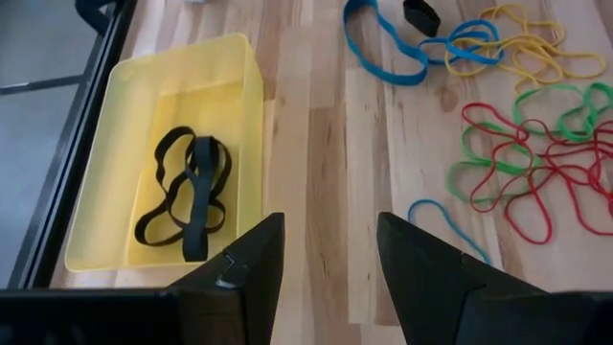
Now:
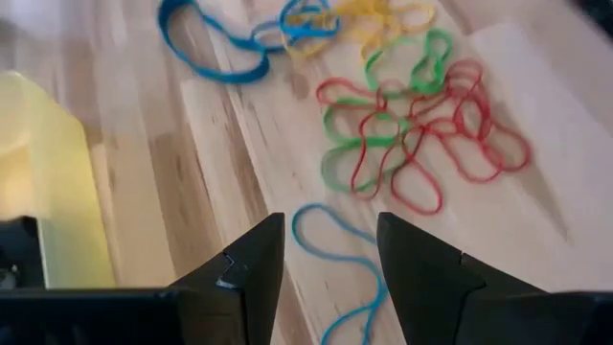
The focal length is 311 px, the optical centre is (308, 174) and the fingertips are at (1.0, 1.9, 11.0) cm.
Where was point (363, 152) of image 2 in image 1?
[490, 173]
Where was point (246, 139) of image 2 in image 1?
[389, 130]
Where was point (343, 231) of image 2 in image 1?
[451, 230]
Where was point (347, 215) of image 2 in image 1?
[458, 218]
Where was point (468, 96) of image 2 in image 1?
out of view
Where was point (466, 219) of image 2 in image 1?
[569, 260]
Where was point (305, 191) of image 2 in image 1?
[427, 187]
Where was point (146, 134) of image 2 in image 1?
[309, 103]
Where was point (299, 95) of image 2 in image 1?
[445, 108]
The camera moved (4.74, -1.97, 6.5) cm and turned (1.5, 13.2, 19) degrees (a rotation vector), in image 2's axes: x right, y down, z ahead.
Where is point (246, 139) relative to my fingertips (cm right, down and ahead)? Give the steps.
Same point in image 1: (389, 130)
Lens distortion: small
Without the rotation = (389, 130) rotated by (-1.5, -13.2, -19) degrees = (300, 128)
Shift in x = 300 - 246 = 54 px
Pixels from centre = 300 - 308 = -8 px
Depth = (focal length * move right - pixels from centre * move ahead) / shift = (311 * 4.74 - (-8) * 6.5) / 54 = (1474.14 - (-52)) / 54 = 1526.14 / 54 = 28.3 cm
Right of the camera = (x - centre x) * depth / focal length = (246 - 308) * 28.3 / 311 = -5.6 cm
Down from the camera = (y - centre y) * depth / focal length = (139 - 174) * 28.3 / 311 = -3.2 cm
Offset = (right, down, depth) - fingertips = (-5.6, -3.2, 28.3) - (1.0, 1.9, 11.0) = (-6.6, -5.1, 17.3) cm
Is that point where the fingertips would close? no
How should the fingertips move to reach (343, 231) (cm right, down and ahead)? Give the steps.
Same point in image 1: (451, 230)
Lens distortion: small
Without the rotation = (451, 230) rotated by (-1.5, -13.2, -19) degrees = (383, 199)
Shift in x = 383 - 343 = 40 px
Pixels from centre = 383 - 308 = 75 px
Depth = (focal length * move right - pixels from centre * move ahead) / shift = (311 * 4.74 - 75 * 6.5) / 40 = (1474.14 - 487.5) / 40 = 986.64 / 40 = 24.7 cm
Right of the camera = (x - centre x) * depth / focal length = (343 - 308) * 24.7 / 311 = 2.8 cm
Down from the camera = (y - centre y) * depth / focal length = (231 - 174) * 24.7 / 311 = 4.5 cm
Offset = (right, down, depth) - fingertips = (2.8, 4.5, 24.7) - (1.0, 1.9, 11.0) = (1.8, 2.6, 13.7) cm
Is that point where the fingertips would close? no
